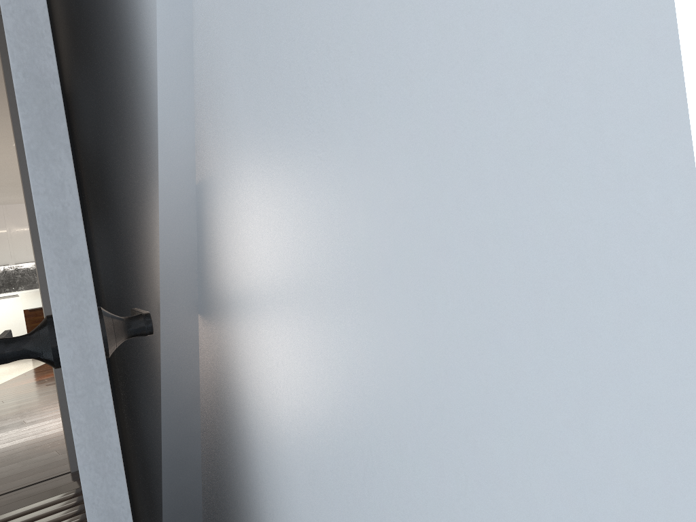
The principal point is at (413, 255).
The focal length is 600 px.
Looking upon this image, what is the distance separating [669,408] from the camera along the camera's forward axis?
0.64 feet

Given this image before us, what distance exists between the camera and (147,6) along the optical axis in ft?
2.17

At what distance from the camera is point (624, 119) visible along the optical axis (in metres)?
0.19

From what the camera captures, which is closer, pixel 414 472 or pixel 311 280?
pixel 414 472

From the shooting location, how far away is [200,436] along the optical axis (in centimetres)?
103

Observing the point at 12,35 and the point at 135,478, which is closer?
the point at 12,35

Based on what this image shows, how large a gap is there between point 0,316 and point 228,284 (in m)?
11.2

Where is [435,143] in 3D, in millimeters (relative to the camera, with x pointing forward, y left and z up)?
(289, -10, 54)

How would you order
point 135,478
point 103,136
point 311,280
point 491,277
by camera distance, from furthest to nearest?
point 135,478, point 103,136, point 311,280, point 491,277

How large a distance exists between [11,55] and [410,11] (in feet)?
1.64

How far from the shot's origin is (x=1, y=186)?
27.6 ft

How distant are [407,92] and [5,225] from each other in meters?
12.1

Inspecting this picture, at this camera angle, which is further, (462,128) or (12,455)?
(12,455)

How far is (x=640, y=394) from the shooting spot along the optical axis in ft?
0.67

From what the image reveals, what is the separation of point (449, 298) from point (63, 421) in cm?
363

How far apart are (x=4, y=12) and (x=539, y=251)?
0.62 metres

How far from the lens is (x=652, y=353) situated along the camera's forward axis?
0.20m

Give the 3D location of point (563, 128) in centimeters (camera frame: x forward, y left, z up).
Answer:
(22, -5, 5)

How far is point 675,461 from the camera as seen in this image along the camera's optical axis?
0.20 meters

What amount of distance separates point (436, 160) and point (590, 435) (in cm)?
14

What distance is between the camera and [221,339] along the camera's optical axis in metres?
0.77

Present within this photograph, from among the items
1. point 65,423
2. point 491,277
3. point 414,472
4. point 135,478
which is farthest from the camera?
point 65,423

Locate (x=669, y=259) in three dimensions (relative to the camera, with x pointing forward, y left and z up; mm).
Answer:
(187, -80, -2)
